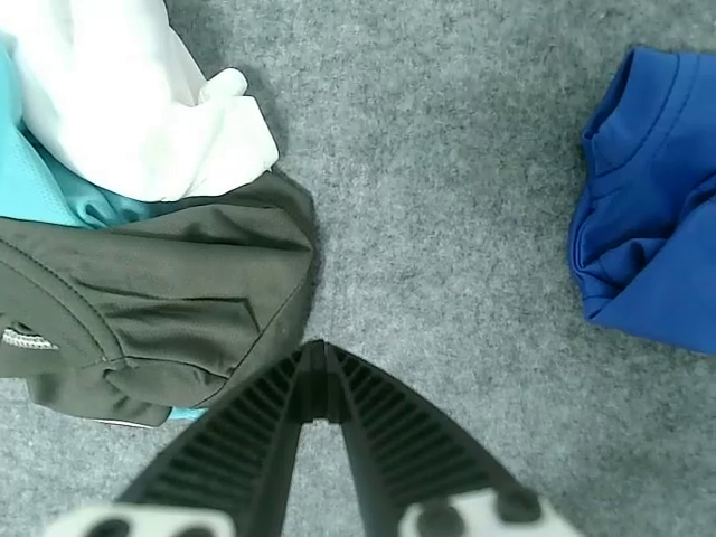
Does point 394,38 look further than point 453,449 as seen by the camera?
Yes

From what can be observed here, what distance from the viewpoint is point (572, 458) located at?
0.252 meters

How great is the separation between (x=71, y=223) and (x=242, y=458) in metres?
0.148

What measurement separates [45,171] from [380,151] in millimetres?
138

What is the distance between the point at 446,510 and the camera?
0.074 m

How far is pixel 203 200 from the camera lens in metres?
0.220

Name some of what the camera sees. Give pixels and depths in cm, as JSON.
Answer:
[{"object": "dark shirt", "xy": [168, 284], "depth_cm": 20.7}]

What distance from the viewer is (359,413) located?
10.2cm

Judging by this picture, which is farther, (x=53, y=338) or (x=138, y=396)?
(x=138, y=396)

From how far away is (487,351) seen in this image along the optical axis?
9.75 inches

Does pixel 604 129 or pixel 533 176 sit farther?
pixel 533 176

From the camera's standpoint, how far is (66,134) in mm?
198

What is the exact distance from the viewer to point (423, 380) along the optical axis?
0.820 ft

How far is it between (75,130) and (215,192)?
0.057m

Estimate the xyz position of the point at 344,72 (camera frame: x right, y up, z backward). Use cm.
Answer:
(-0.6, 9.1, -23.4)

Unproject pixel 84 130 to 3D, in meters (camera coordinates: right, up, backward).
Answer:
(-0.106, 0.054, -0.198)

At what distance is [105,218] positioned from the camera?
203 mm

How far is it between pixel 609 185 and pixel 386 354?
0.411 ft
